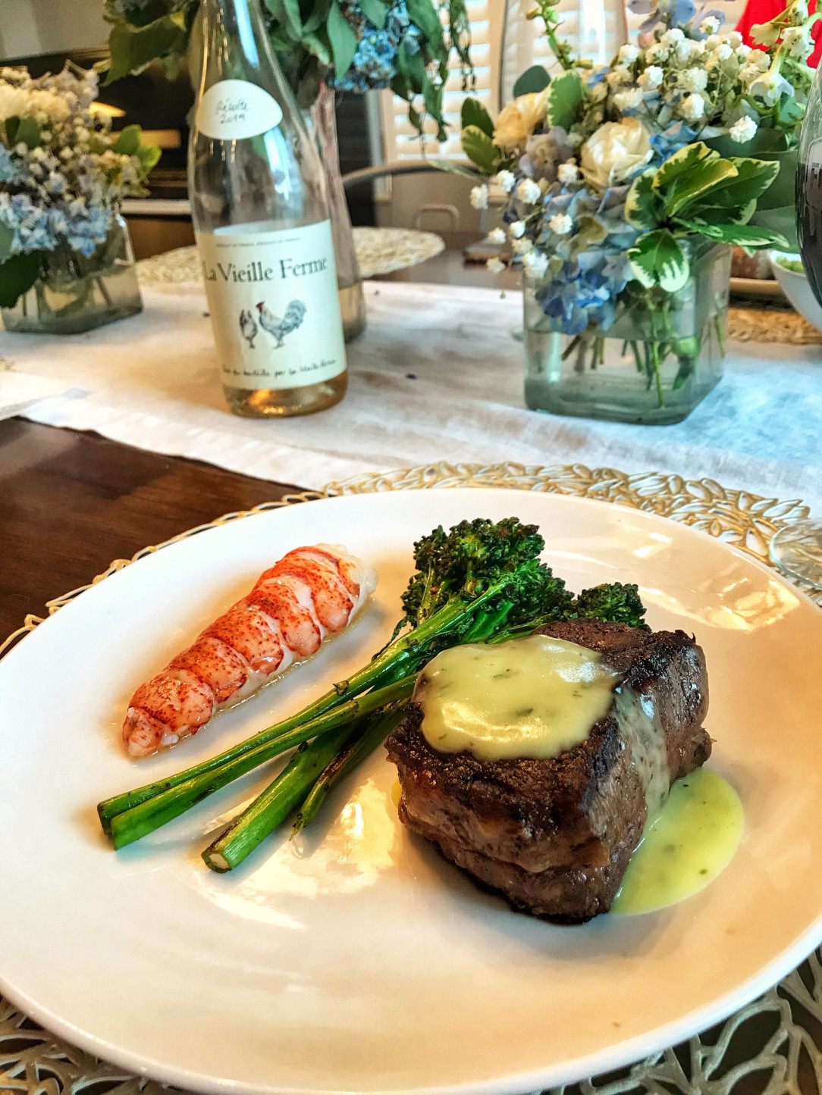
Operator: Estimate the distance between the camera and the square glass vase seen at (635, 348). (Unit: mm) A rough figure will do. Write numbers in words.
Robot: Five hundred sixty-one millimetres.
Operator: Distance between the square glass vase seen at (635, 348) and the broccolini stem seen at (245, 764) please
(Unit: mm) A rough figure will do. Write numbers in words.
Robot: Three hundred ten millimetres.
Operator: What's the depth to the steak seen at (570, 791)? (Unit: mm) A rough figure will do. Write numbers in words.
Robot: Three hundred eighteen millimetres.
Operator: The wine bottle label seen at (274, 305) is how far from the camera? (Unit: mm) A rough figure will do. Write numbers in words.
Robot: Five hundred sixty-eight millimetres.
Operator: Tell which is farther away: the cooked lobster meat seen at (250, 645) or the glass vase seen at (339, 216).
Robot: The glass vase.
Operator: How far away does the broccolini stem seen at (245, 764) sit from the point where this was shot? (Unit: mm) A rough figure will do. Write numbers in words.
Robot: Three hundred sixty millimetres.
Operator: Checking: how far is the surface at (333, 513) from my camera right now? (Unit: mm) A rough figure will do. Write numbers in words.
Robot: Four hundred seventy-two millimetres.
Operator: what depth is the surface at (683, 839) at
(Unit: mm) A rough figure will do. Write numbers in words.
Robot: Three hundred thirty-two millimetres.
